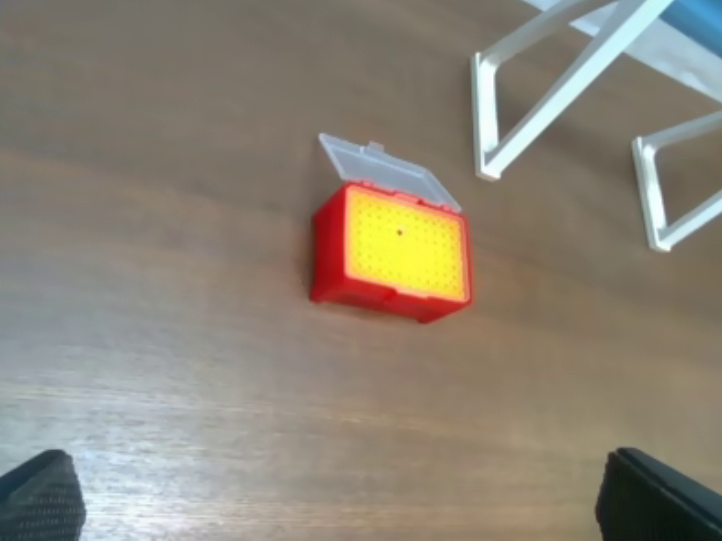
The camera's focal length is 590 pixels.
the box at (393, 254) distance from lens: 0.47 metres
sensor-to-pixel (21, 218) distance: 0.39 metres
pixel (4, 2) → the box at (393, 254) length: 0.36 metres
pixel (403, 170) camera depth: 0.58 metres
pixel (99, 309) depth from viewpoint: 0.39 metres
